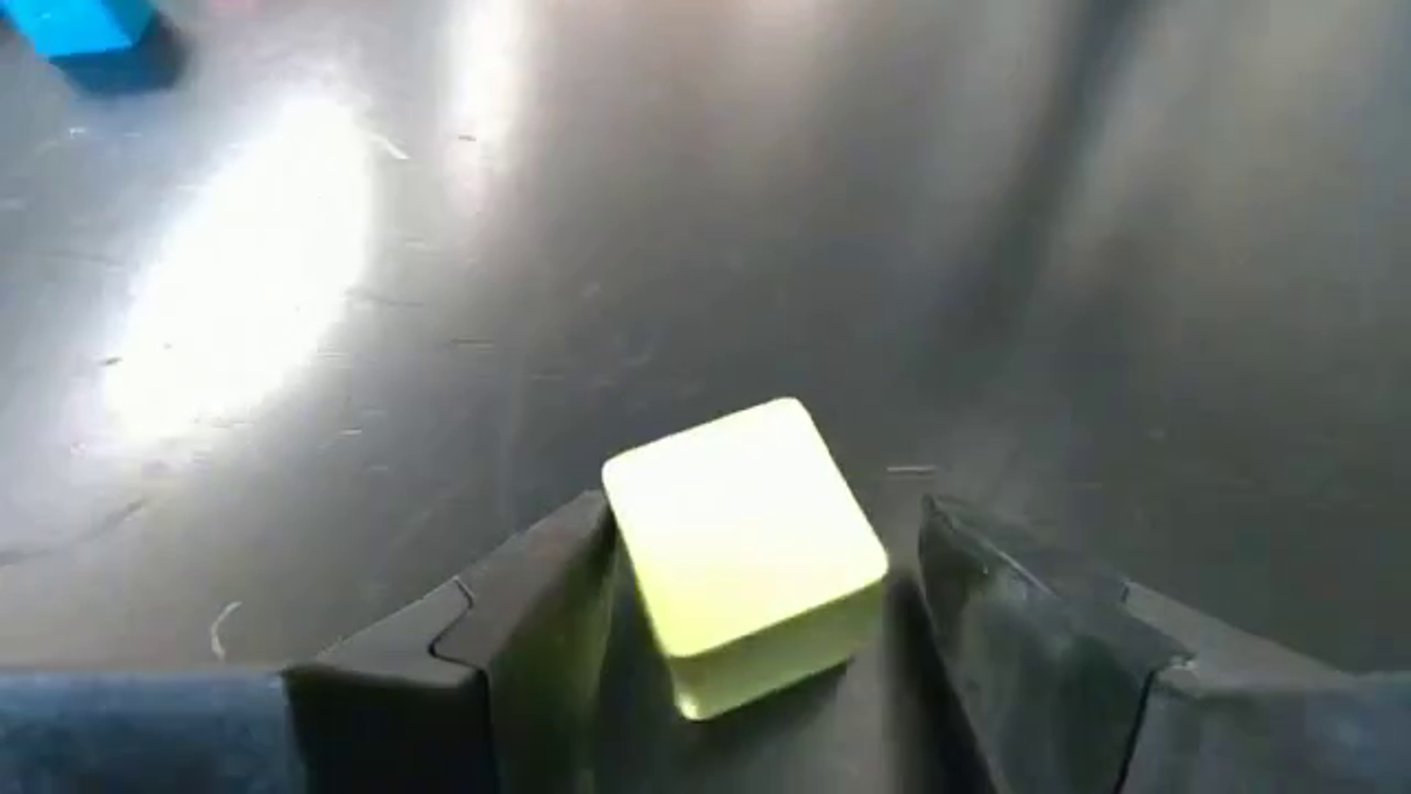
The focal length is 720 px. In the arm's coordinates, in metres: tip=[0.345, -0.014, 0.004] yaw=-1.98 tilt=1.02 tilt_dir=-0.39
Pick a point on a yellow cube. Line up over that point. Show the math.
Yellow cube: pixel (746, 550)
Going straight down, the gripper lands at: (776, 528)
Gap right in the image ≈ -0.005 m
Gap up in the image ≈ -0.010 m
Image right, in the arm's axes = (cos(yaw), sin(yaw)) = (cos(-1.98), sin(-1.98)) = (-0.398, -0.917)
Image up, in the arm's axes = (-sin(yaw), cos(yaw)) = (0.917, -0.398)
Move = gap right · image right + gap up · image up = -0.005 · (-0.398, -0.917) + (-0.010) · (0.917, -0.398) = (-0.007, 0.009) m
Target = tip + move = (0.345, -0.014) + (-0.007, 0.009) = (0.338, -0.005) m
Length of the move = √((-0.007)² + 0.009²) = 0.011 m
Lined up before the move (within 0.02 m)? 0.011 < 0.02, so yes
